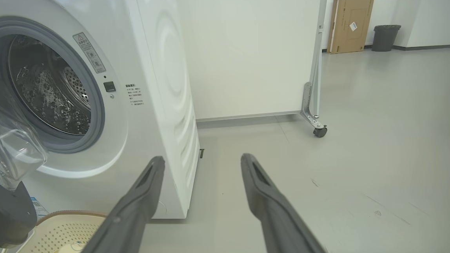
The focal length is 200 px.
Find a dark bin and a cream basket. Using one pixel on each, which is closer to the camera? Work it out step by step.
Dark bin: at (386, 37), depth ≈ 241.5 cm
Cream basket: at (35, 246), depth ≈ 52.5 cm
Comparison: 52.5 < 241.5
Closer to the camera: cream basket
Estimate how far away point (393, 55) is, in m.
2.136
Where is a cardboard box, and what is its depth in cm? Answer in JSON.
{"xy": [351, 22], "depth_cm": 239.1}
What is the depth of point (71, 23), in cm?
36.1
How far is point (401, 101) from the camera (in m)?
1.162
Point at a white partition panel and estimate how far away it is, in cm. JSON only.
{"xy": [258, 53], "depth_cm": 95.4}
